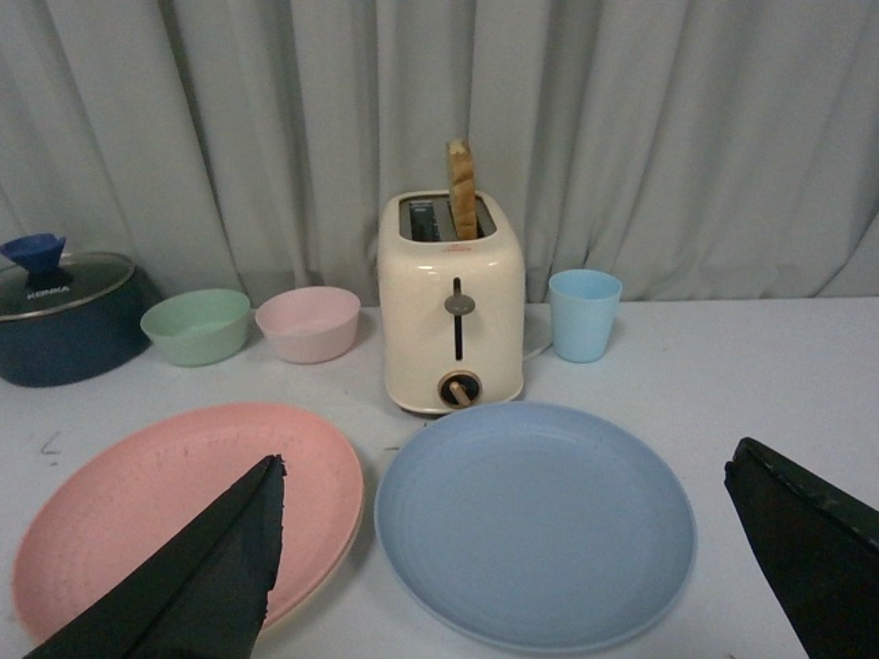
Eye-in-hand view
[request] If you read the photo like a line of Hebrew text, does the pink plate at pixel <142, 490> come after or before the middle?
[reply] after
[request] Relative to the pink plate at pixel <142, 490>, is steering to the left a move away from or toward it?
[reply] toward
